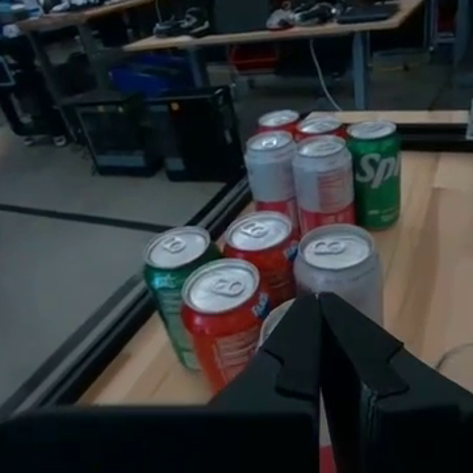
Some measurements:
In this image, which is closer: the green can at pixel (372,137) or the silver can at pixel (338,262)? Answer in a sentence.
Of the green can at pixel (372,137) and the silver can at pixel (338,262), the camera is closer to the silver can.
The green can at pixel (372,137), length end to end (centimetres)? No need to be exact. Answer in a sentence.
The maximum extent of the green can at pixel (372,137) is roughly 13 centimeters.
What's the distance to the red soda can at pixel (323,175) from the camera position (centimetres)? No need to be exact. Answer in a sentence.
The red soda can at pixel (323,175) is at a depth of 45 centimeters.
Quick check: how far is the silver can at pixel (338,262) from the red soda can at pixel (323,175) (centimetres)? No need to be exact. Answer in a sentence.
The distance from the silver can at pixel (338,262) to the red soda can at pixel (323,175) is 17 centimeters.
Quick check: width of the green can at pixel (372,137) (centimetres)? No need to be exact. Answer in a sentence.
The width of the green can at pixel (372,137) is 5 centimeters.
